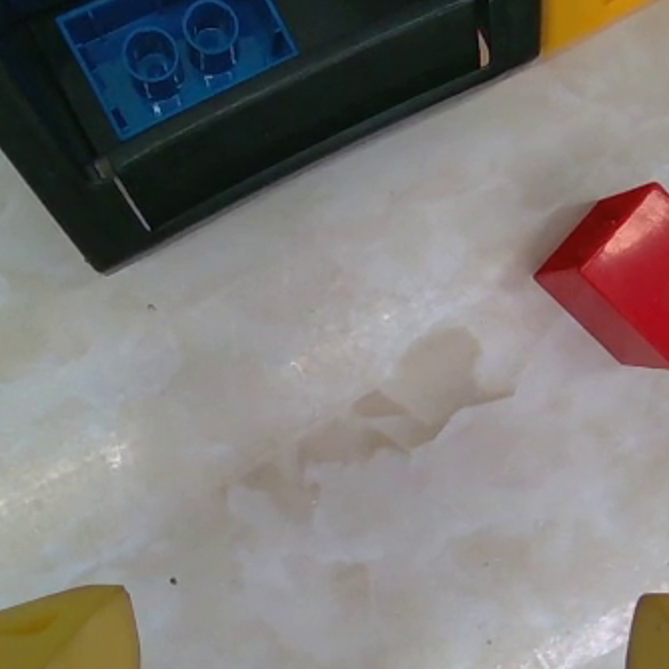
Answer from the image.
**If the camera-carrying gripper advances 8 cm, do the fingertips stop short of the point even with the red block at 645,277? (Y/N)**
Y

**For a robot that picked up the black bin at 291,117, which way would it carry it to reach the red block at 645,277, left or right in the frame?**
right

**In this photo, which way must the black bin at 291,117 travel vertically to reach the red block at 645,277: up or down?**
down

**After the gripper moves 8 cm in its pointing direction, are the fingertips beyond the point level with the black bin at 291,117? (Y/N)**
N

